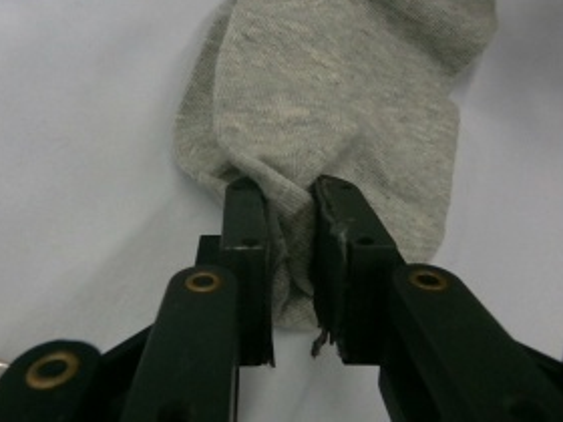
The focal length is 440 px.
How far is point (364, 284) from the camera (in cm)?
7.2
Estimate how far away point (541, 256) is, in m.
0.14
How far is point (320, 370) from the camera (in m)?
0.11
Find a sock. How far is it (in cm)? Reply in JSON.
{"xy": [350, 69], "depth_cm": 13.7}
